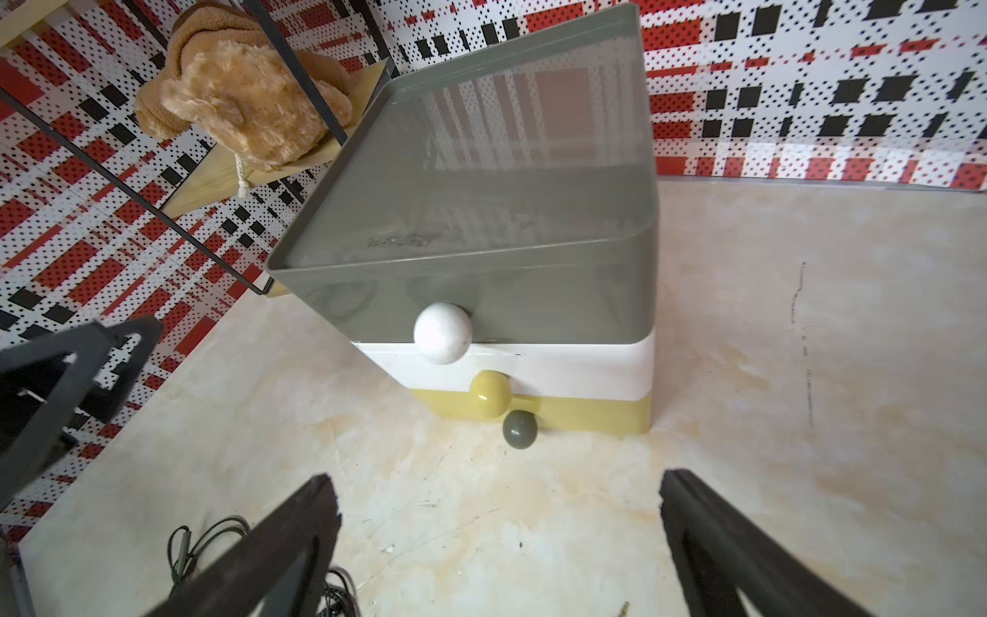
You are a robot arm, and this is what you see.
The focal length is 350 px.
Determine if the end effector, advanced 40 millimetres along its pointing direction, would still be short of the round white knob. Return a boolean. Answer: True
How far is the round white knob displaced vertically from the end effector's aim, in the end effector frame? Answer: Up by 5 millimetres.
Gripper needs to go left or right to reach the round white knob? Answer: Left.
